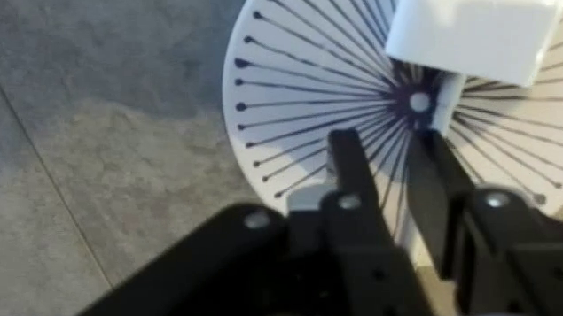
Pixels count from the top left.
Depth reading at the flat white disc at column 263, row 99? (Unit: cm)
Roughly 17.0 cm
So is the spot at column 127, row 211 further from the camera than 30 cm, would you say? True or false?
False
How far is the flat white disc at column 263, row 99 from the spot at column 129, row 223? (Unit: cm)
Roughly 6.3 cm
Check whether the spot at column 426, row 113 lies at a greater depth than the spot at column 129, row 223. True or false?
False
